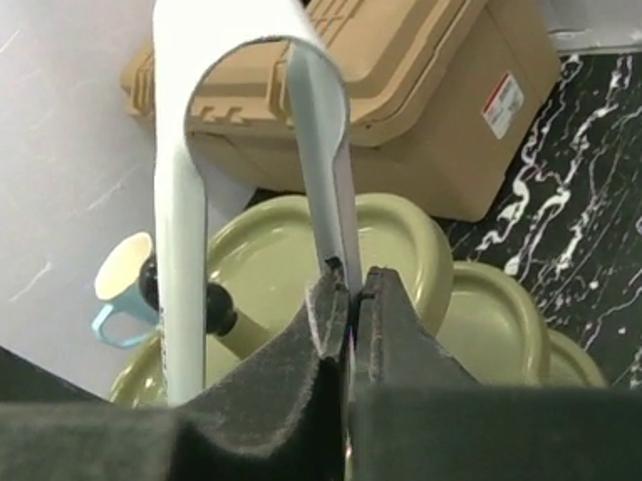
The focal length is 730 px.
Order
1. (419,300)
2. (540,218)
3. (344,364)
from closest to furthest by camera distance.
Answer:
1. (344,364)
2. (419,300)
3. (540,218)

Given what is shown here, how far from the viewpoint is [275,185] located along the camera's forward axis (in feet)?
2.918

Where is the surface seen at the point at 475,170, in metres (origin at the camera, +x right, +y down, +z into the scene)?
(0.139, -0.063, 0.638)

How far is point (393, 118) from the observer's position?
544mm

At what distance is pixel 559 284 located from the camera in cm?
57.7

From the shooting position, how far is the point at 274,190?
0.910m

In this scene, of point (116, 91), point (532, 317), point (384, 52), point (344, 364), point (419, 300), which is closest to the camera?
point (344, 364)

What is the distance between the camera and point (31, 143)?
2.697 feet

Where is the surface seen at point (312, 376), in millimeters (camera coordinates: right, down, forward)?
(-1, 16, 89)

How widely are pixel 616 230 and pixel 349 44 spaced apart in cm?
26.1

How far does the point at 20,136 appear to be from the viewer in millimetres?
814

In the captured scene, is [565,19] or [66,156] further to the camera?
[66,156]

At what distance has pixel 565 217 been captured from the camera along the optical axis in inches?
24.09

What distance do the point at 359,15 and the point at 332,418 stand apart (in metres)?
0.528

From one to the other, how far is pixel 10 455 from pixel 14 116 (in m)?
0.848

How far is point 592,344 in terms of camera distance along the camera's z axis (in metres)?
0.528

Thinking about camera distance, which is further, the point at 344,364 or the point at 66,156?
the point at 66,156

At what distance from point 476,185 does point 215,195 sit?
426 millimetres

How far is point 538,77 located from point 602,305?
0.252 meters

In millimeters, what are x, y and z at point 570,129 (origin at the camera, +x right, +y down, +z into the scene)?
(238, -105, 667)

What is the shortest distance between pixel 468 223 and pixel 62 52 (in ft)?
1.611

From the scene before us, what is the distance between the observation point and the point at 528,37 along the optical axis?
657 millimetres

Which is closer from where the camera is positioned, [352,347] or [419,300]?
[352,347]
